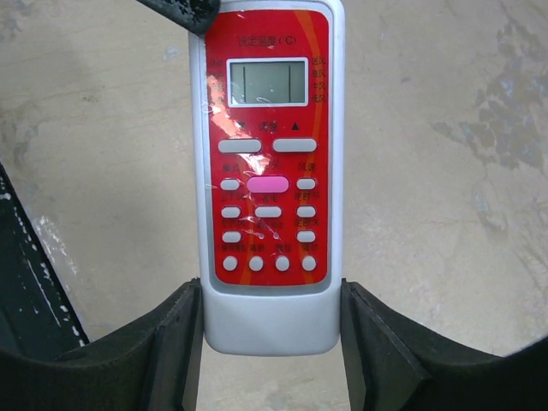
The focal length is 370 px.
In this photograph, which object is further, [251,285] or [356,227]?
[356,227]

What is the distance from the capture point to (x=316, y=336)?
0.14m

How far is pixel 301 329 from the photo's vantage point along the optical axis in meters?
0.14

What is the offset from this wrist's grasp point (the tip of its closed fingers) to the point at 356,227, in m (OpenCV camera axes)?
(0.074, -0.009, 0.185)

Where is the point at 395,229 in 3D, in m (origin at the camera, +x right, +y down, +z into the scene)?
(0.110, 0.022, 0.334)

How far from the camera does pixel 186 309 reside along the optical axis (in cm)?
10.0

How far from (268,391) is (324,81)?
0.846ft

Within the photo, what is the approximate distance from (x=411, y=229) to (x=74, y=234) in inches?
11.61

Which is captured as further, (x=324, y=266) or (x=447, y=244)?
(x=447, y=244)

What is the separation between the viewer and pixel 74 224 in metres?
0.32

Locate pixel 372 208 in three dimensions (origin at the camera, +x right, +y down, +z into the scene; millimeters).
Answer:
(90, 3, 338)

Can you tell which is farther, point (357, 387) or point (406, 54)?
point (406, 54)

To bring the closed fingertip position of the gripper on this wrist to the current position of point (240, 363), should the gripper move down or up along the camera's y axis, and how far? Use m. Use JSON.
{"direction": "down", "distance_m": 0.100}

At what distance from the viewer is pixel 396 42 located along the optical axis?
0.38 m

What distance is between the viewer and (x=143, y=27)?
366 millimetres

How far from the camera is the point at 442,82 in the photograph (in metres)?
0.37

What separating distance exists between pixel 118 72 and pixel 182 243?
0.578 feet

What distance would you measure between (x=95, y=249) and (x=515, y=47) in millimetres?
464

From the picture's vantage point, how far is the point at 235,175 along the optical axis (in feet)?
0.43

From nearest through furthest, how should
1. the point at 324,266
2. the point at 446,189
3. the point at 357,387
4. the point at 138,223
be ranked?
the point at 357,387, the point at 324,266, the point at 138,223, the point at 446,189

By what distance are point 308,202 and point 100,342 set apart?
77mm

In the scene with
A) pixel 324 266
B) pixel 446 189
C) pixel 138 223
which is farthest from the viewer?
pixel 446 189

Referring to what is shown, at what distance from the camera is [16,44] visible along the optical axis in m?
0.35

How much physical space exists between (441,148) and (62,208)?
0.35 meters

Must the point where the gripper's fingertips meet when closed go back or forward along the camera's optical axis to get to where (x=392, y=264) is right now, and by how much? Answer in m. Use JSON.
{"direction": "forward", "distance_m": 0.179}

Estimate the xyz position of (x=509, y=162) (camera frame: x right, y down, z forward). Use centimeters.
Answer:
(23.0, -4.2, 35.8)

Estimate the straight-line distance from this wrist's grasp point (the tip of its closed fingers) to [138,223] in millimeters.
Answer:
210
